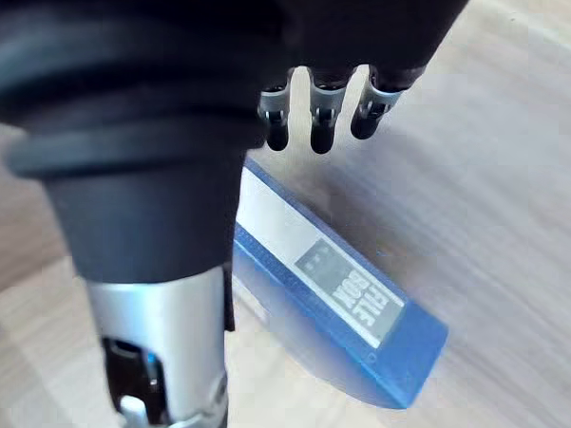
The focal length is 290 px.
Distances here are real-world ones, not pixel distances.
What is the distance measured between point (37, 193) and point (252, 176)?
0.26m

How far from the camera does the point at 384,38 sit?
2.54 inches

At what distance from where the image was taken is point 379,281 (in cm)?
12.1

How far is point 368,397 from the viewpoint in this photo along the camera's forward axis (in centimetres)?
11.4

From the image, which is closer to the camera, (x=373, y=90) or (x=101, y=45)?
(x=101, y=45)

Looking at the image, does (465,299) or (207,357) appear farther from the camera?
(465,299)

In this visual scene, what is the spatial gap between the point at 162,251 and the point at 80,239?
0.052 feet

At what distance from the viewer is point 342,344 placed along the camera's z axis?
107mm

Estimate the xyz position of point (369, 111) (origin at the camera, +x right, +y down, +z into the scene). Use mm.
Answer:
(43, -53, 149)

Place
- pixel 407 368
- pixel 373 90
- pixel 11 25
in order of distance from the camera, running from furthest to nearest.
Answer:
pixel 373 90 → pixel 407 368 → pixel 11 25

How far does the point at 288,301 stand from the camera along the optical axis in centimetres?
12.5

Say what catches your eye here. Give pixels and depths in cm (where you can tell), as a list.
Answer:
- pale wooden shelf (494, 200)
- blue folder (381, 349): 10.7 cm

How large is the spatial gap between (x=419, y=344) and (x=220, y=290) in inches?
3.56

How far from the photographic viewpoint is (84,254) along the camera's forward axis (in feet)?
0.17

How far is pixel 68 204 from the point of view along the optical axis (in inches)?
1.83

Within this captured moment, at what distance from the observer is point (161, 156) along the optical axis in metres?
0.04

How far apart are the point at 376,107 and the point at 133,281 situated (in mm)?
135

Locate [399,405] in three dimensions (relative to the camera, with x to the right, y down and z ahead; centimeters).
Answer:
(4.1, 6.9, 10.2)
